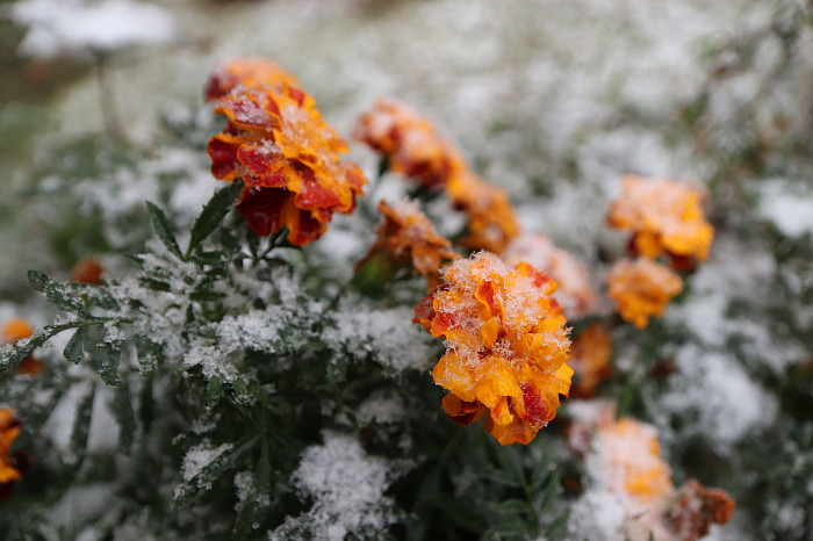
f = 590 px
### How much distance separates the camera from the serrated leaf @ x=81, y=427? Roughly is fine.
15 centimetres or so.

